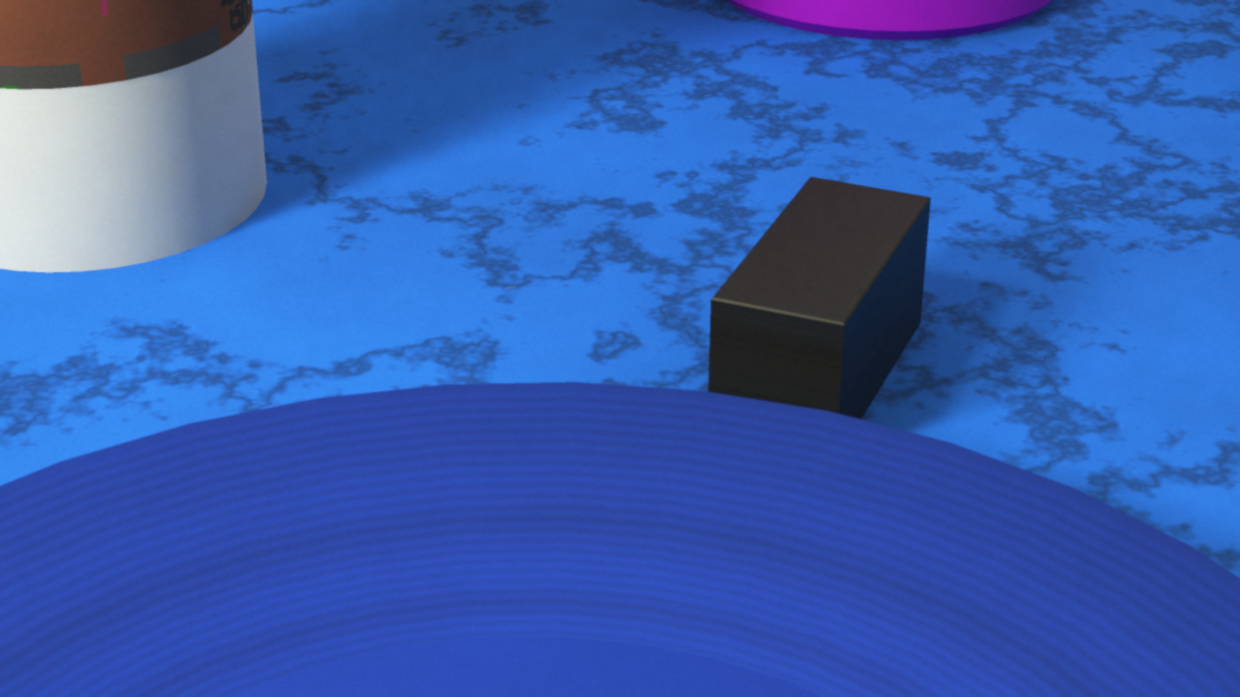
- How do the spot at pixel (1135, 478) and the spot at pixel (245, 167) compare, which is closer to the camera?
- the spot at pixel (1135, 478)
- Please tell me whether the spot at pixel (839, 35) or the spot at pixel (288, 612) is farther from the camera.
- the spot at pixel (839, 35)
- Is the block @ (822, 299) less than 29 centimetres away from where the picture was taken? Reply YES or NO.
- NO
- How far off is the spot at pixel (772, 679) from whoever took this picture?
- ~31.5 centimetres
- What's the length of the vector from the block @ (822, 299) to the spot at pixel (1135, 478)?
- ~6.2 centimetres
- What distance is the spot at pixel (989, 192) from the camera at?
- ~47.3 centimetres
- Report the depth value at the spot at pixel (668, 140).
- ~49.7 centimetres
